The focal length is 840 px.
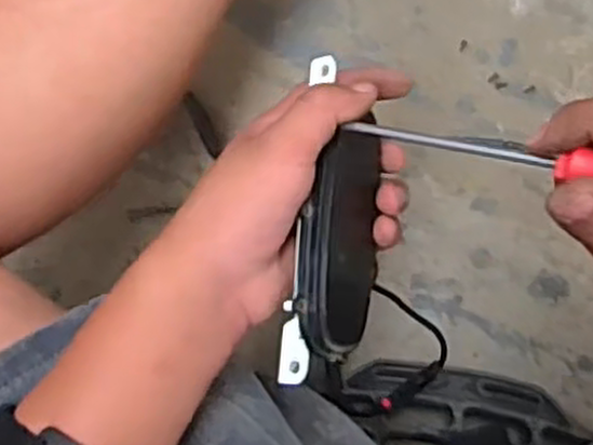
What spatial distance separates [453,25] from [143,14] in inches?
10.02

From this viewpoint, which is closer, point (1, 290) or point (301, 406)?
point (1, 290)

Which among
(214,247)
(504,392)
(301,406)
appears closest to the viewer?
(214,247)

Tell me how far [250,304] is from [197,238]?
0.04 metres

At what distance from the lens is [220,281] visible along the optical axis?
0.38m

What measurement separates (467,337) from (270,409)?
0.754ft

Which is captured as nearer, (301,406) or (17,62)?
(17,62)

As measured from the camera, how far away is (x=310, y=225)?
1.294 ft

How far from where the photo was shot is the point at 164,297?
372 millimetres

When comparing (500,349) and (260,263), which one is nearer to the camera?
(260,263)

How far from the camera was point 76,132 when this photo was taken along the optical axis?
0.43 metres

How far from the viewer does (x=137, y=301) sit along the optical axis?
14.66 inches

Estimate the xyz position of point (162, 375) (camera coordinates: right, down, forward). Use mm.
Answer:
(-58, 67, 370)

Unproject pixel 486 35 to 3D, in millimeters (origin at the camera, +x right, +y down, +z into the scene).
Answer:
(137, -135, 600)

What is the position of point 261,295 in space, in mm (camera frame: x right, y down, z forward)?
(-16, 34, 391)

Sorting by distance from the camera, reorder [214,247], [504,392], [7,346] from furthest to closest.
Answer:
1. [504,392]
2. [7,346]
3. [214,247]

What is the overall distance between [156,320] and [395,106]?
1.005ft

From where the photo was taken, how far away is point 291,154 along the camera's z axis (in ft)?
1.25

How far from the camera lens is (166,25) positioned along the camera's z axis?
0.45 meters

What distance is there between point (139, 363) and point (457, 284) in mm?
318

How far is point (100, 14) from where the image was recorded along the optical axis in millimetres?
432

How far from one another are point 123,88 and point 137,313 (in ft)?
0.43

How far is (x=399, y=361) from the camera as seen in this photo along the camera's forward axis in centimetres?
62.3
